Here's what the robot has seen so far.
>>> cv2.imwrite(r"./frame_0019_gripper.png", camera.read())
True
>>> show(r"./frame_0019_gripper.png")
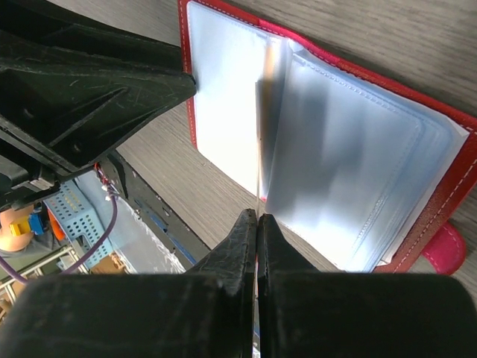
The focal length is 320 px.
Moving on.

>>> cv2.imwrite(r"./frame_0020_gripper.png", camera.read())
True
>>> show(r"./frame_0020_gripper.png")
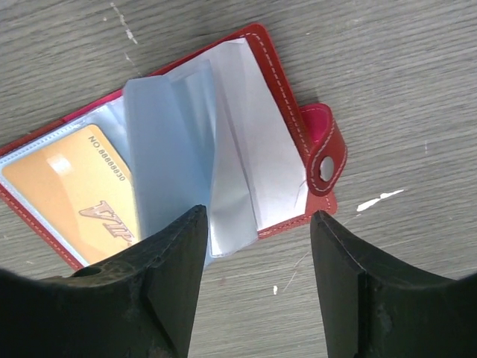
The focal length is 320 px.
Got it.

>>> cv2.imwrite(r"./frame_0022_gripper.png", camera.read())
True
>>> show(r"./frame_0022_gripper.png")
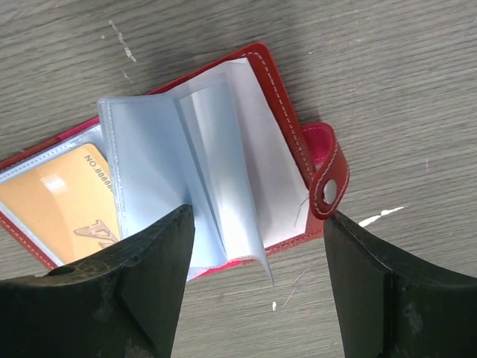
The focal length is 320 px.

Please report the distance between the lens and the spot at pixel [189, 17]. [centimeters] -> 12.8
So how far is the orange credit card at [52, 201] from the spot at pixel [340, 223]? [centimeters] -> 13.1
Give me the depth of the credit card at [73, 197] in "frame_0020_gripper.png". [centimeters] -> 16.6
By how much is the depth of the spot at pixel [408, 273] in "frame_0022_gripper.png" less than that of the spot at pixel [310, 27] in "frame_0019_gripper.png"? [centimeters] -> 5.0
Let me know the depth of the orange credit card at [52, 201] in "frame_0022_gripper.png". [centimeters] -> 15.8
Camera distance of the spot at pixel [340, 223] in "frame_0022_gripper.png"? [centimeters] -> 12.0
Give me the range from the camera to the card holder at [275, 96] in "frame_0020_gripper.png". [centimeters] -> 14.1
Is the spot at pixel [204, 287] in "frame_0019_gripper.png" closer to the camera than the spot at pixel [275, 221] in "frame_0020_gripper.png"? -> Yes
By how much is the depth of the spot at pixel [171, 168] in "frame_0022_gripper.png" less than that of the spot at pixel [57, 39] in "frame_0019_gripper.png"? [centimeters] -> 2.4
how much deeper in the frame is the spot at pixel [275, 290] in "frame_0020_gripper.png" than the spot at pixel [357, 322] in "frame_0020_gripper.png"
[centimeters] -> 13.8
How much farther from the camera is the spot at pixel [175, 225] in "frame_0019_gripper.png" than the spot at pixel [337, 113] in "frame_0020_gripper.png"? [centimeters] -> 23.9
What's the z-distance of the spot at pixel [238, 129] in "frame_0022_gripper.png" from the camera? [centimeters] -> 13.8
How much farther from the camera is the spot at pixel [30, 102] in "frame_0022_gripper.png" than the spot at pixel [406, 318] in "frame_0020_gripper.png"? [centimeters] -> 9.7
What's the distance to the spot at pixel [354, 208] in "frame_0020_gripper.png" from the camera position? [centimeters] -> 17.6
